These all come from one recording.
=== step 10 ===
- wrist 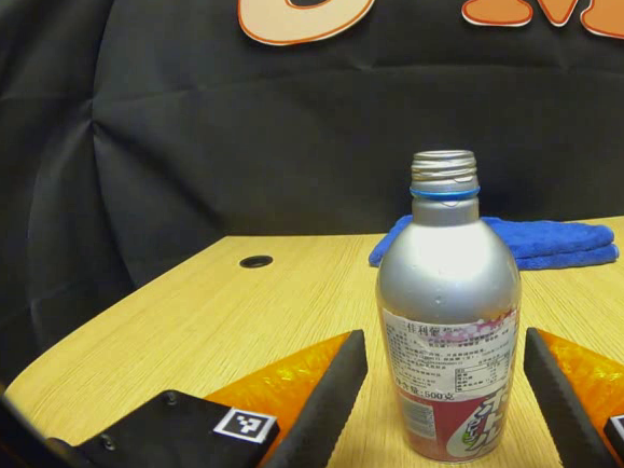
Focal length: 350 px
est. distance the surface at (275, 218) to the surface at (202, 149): 8.9 in.
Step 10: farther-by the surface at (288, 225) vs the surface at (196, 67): 6.2 in.
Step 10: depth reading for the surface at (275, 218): 29.4 in.
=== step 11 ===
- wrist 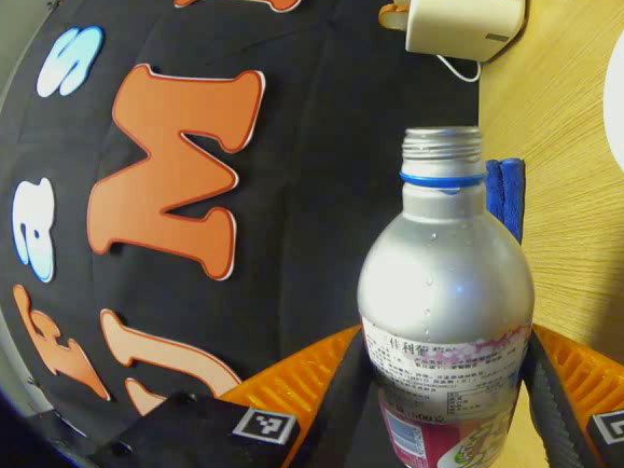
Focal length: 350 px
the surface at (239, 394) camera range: 4.2 in.
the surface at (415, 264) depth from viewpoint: 4.2 in.
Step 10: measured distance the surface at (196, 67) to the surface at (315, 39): 9.8 in.
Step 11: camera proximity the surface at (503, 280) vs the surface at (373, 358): The surface at (503, 280).
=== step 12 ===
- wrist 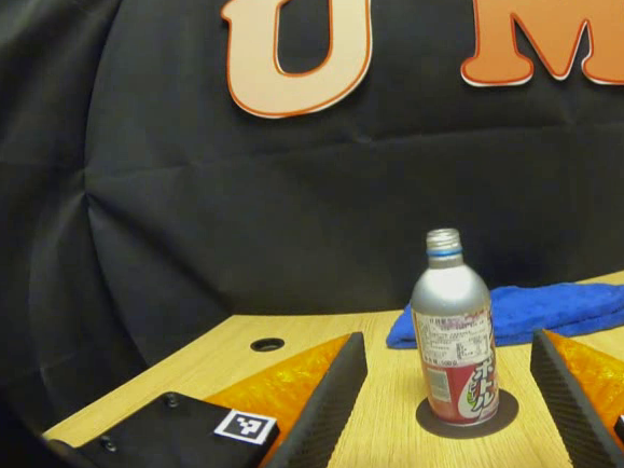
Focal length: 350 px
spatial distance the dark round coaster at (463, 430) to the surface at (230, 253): 22.8 in.
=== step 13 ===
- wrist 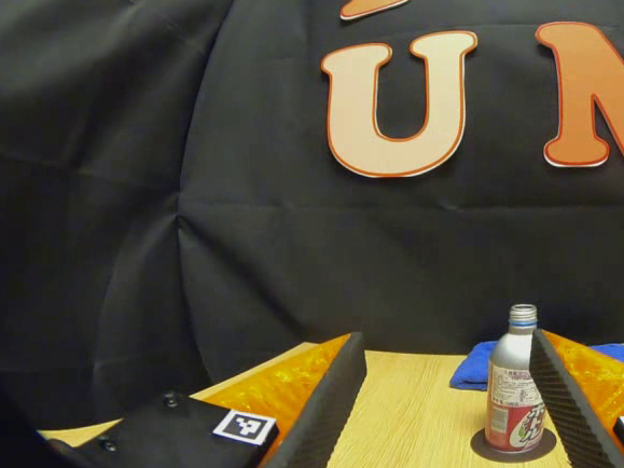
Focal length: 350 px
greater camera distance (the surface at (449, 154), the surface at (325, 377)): The surface at (449, 154).
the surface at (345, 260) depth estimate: 29.1 in.
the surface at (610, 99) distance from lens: 15.8 in.
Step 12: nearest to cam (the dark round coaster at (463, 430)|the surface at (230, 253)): The dark round coaster at (463, 430).
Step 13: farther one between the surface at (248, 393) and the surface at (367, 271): The surface at (367, 271).
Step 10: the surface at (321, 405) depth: 4.3 in.
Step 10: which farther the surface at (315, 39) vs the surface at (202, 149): The surface at (202, 149).
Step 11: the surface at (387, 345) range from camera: 4.6 in.
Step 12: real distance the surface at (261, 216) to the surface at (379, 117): 12.1 in.
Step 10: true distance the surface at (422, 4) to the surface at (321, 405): 25.4 in.
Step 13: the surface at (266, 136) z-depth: 31.4 in.
